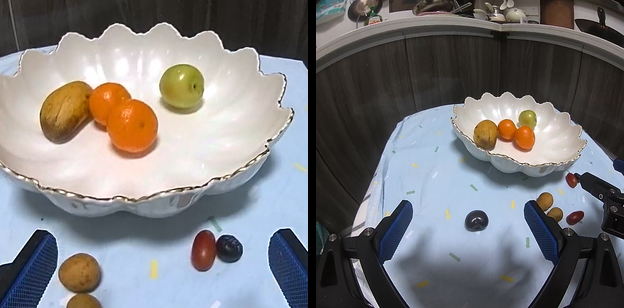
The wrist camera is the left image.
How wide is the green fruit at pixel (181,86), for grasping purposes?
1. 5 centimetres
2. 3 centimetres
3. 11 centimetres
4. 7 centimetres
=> 1
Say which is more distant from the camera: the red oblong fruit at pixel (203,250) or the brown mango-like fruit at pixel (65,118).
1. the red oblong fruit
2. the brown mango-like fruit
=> 2
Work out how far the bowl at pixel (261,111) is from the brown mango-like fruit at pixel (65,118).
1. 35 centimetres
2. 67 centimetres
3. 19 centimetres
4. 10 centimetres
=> 3
